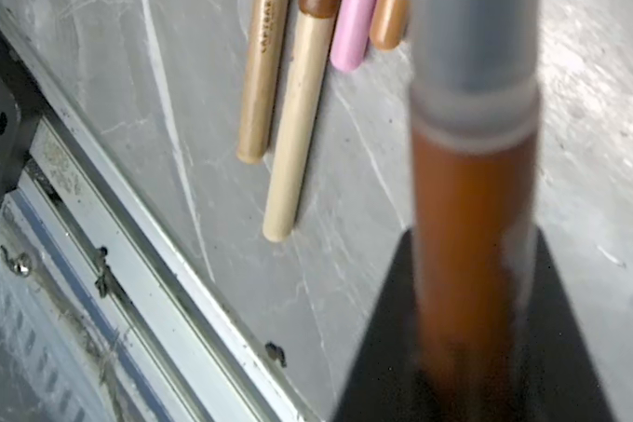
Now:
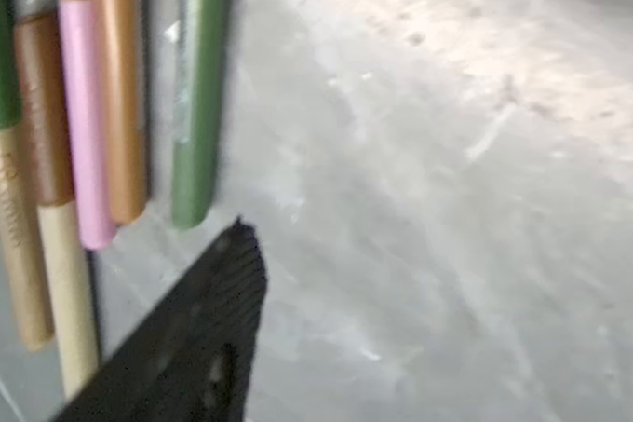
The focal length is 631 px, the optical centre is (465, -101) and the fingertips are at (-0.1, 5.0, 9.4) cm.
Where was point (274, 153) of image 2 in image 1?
[559, 10]
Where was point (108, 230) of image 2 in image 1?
[359, 54]
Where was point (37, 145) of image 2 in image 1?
out of view
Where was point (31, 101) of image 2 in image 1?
out of view
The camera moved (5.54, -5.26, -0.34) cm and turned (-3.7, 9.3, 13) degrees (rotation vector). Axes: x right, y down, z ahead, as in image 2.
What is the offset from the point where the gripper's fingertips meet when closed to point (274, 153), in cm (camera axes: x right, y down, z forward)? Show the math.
In image 1: (559, 10)
Lens distortion: small
With the camera's turn undone = (559, 10) rotated by (3.7, -9.3, -13) degrees = (474, -44)
Parallax in x = 474 - 274 = 200 px
Pixels from centre = 474 - 465 = 9 px
Depth = (focal length * move right - pixels from centre * move ahead) / parallax = (631 * 5.54 - 9 * (-0.34)) / 200 = (3495.74 - (-3.06)) / 200 = 3498.8 / 200 = 17.5 cm
Right of the camera ≈ -5.4 cm
Down from the camera ≈ 6.6 cm
From the fingertips = (right, down, depth) - fingertips = (-5.4, 6.6, 17.5) - (-0.1, 5.0, 9.4) = (-5.3, 1.6, 8.1) cm
If I closed now, would that point be between the fingertips? no
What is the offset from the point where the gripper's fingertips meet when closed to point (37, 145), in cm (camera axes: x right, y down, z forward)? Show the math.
In image 1: out of view, so can't triangulate
Depth ≈ 18.7 cm
Right of the camera ≈ -12.8 cm
Down from the camera ≈ 6.9 cm
From the fingertips = (right, down, depth) - fingertips = (-12.8, 6.9, 18.7) - (-0.1, 5.0, 9.4) = (-12.7, 1.9, 9.3) cm
If I closed now, would that point be between the fingertips? no
